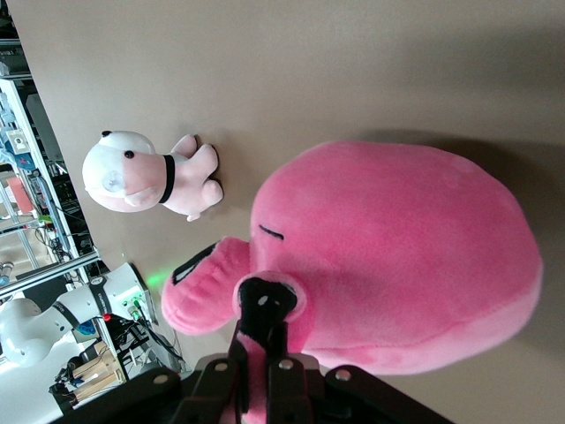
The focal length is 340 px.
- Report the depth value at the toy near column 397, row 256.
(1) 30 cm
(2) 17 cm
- 2
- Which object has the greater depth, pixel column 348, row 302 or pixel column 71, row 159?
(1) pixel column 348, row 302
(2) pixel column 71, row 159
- 2
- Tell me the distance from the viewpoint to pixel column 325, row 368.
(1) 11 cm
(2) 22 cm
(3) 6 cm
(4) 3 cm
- 2
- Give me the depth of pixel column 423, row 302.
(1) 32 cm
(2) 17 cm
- 2
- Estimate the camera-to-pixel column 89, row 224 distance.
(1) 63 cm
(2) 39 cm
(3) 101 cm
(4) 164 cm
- 4
